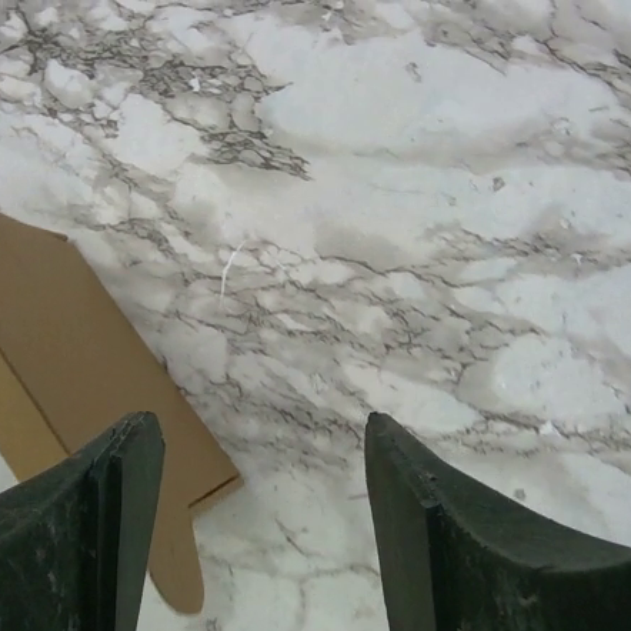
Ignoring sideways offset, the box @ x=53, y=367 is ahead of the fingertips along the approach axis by 74 millimeters.
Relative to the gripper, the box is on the left.
